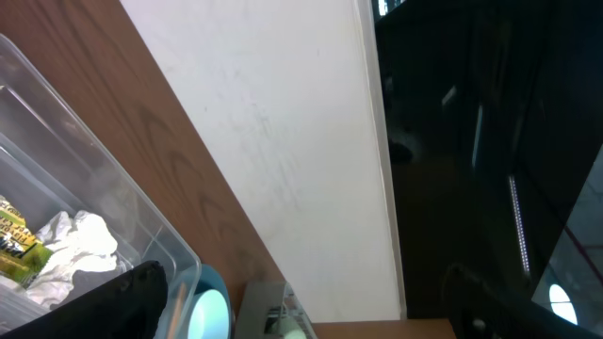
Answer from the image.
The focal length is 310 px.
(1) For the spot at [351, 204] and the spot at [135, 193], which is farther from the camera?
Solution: The spot at [351, 204] is the more distant one.
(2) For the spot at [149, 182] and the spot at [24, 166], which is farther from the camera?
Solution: The spot at [149, 182] is the more distant one.
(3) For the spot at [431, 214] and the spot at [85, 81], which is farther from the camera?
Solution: The spot at [431, 214] is the more distant one.
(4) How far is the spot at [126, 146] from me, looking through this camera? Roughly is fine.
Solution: Estimated at 458 mm.
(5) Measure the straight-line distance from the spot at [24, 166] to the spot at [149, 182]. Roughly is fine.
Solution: I'd say 190 mm.
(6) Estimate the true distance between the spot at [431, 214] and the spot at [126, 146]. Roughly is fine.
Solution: Roughly 704 mm.
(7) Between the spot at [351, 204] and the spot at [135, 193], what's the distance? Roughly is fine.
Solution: roughly 543 mm
